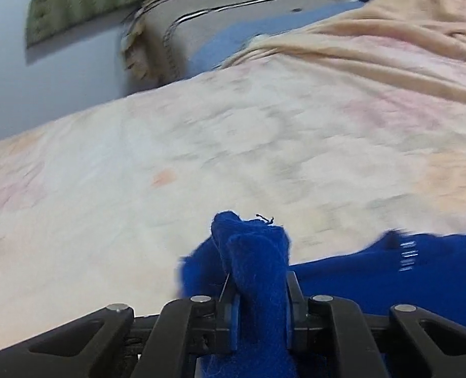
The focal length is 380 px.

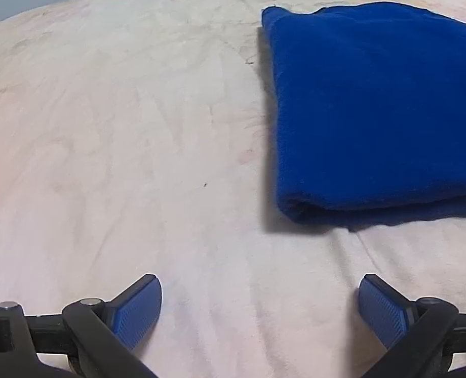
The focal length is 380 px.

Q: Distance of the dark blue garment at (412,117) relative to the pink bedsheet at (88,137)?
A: 22cm
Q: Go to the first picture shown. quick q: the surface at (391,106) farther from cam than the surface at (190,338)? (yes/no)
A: yes
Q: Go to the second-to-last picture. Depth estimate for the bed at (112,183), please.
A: 40cm
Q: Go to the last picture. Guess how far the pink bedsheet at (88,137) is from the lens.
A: 27cm
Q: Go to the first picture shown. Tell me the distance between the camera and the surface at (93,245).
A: 34cm
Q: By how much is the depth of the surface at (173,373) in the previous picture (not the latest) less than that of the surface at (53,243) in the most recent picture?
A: 13cm
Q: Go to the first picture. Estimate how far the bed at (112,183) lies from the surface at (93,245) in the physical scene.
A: 9cm
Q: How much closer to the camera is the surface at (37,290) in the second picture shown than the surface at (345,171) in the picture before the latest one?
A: 19cm
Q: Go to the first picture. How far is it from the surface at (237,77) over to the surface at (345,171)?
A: 26cm
